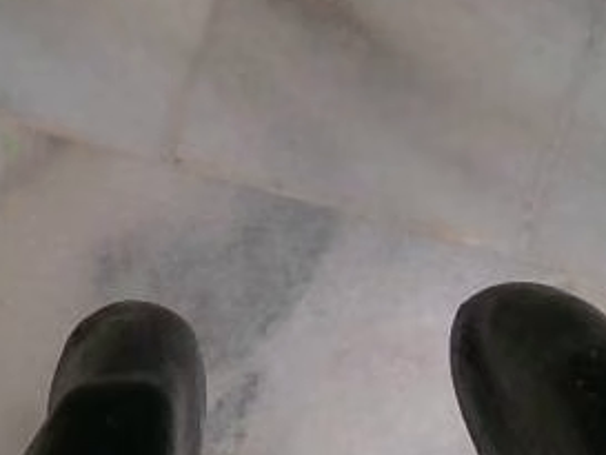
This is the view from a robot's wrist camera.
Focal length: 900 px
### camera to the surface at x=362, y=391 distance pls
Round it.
25 in.

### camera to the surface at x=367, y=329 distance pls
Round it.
26 in.

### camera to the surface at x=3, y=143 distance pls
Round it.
26 in.

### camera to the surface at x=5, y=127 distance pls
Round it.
26 in.

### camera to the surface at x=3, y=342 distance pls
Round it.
25 in.

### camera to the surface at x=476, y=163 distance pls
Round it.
27 in.

